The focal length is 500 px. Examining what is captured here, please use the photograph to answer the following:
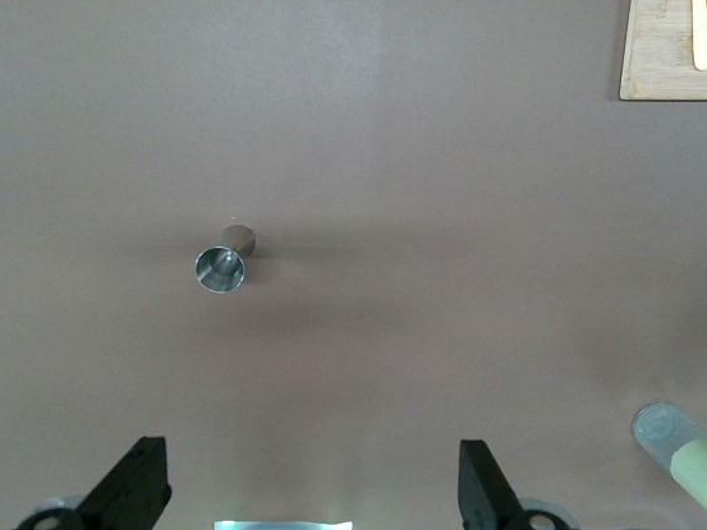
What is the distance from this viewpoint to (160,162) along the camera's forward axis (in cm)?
56.0

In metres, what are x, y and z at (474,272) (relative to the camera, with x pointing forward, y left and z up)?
(0.624, -0.152, -0.009)

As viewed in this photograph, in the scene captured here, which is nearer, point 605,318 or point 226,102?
point 226,102

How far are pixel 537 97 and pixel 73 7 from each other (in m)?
0.516

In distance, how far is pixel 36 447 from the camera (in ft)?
2.143

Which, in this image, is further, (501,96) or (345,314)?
(345,314)

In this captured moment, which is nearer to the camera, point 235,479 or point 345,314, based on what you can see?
point 345,314

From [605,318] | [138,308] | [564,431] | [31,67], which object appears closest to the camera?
[31,67]

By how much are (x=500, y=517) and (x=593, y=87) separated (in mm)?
580

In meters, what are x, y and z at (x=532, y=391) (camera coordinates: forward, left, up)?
(0.679, -0.245, -0.173)

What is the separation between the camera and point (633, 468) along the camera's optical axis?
728 millimetres

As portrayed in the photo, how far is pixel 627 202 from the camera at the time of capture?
612 millimetres

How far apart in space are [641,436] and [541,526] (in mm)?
718

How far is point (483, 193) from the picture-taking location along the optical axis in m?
0.596

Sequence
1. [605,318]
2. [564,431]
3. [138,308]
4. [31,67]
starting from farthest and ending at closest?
1. [564,431]
2. [605,318]
3. [138,308]
4. [31,67]

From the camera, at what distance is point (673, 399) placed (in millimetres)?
699

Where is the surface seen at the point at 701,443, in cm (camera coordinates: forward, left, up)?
(61.2, -42.8, -22.0)

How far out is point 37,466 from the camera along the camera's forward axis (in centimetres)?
66.1

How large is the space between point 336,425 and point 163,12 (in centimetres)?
54.3

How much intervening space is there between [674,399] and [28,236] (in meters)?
0.872

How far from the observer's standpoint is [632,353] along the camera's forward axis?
0.673 metres

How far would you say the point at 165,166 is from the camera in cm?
56.2

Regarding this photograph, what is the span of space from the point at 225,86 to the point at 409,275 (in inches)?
12.13
